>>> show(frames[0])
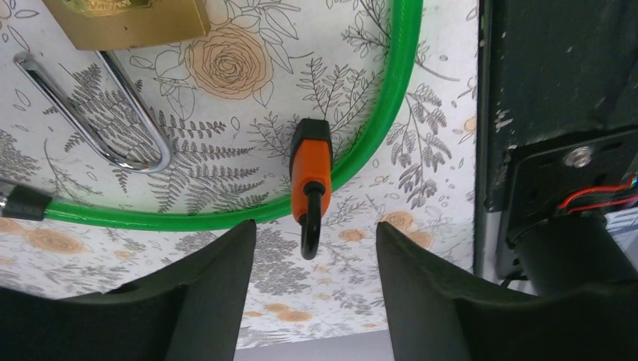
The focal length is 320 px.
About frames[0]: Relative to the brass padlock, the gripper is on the right.
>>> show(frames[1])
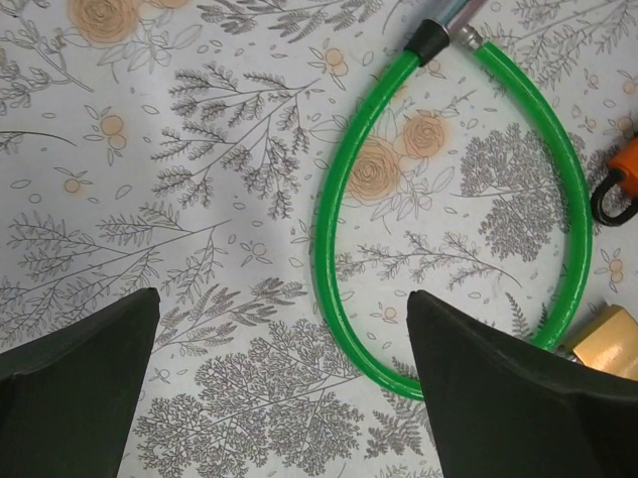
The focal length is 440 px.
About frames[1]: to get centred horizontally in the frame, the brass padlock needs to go left.
